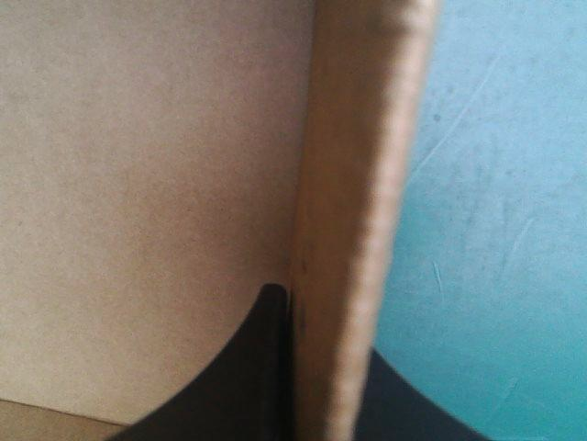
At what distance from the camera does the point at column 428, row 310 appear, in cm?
approximately 16.9 cm
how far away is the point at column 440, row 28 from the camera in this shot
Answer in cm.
approximately 14.8 cm
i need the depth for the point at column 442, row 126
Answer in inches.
approximately 6.1 in
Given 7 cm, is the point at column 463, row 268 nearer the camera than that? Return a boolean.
false
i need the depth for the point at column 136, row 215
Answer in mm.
approximately 168 mm
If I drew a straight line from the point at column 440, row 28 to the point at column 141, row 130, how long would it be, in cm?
approximately 10.7 cm
